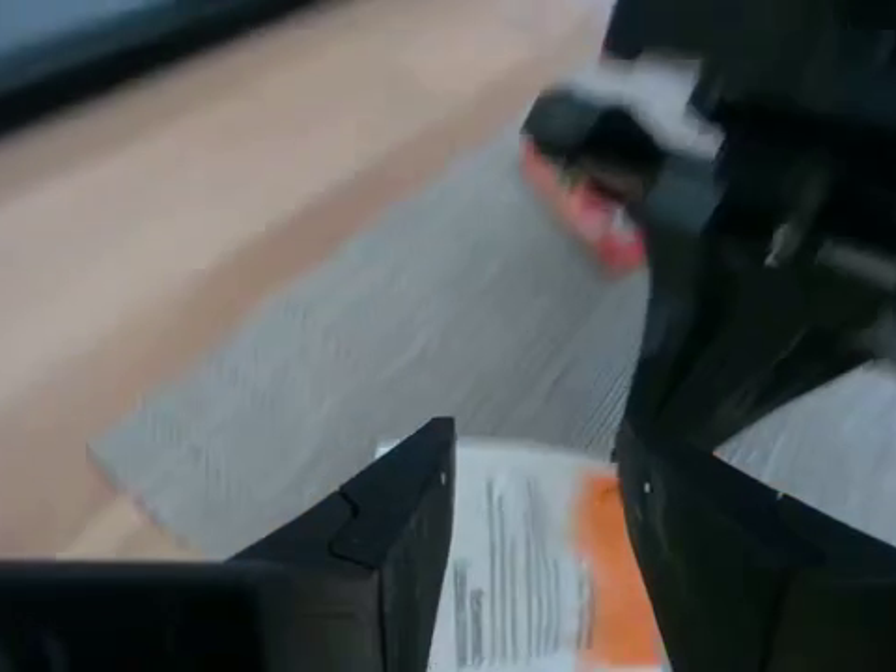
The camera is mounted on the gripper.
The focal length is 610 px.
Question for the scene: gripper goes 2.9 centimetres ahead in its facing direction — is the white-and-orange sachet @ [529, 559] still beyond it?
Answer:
yes
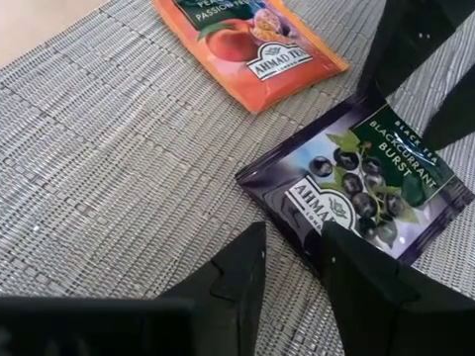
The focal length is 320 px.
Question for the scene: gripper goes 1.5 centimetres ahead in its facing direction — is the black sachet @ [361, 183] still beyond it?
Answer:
yes
